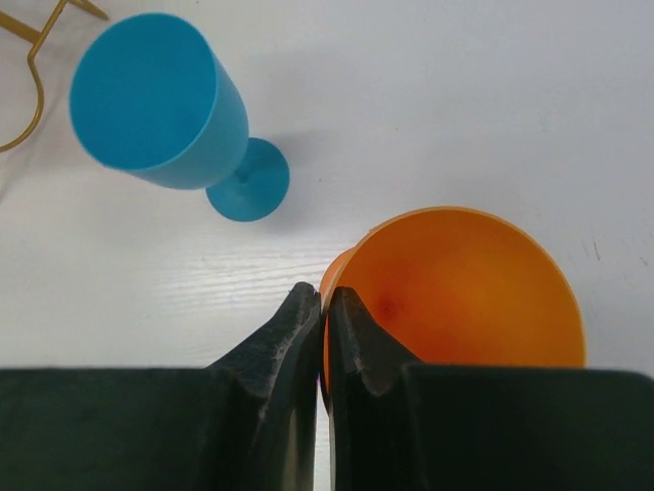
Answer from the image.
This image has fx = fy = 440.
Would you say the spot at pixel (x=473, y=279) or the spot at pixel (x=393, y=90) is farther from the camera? spot at pixel (x=393, y=90)
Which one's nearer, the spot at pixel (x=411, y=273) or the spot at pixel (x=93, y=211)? spot at pixel (x=411, y=273)
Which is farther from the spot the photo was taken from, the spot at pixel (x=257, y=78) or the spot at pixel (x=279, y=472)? spot at pixel (x=257, y=78)
